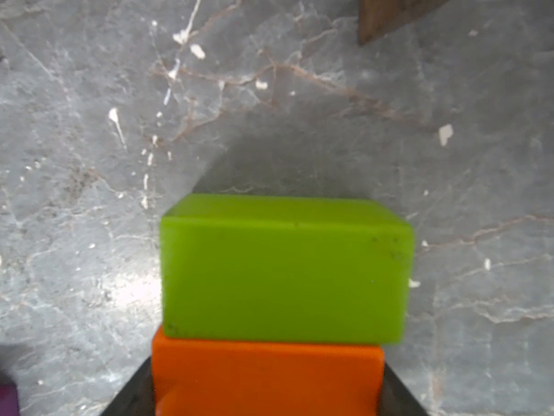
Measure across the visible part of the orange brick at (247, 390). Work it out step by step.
Actual size ≈ 5.7 cm
Edges: (153, 382), (378, 402)
Size in the image = √((378 - 153)² + (402 - 382)²) = 226 px
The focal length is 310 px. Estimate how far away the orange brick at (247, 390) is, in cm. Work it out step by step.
Distance from the camera = focal length × actual size / size in the image = 310 × 5.7 / 226 = 7.8 cm
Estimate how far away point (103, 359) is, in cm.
11.0
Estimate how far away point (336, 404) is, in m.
0.08
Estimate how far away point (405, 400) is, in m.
0.07
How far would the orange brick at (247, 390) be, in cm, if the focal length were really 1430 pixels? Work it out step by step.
Distance from the camera = focal length × actual size / size in the image = 1430 × 5.7 / 226 = 36.1 cm
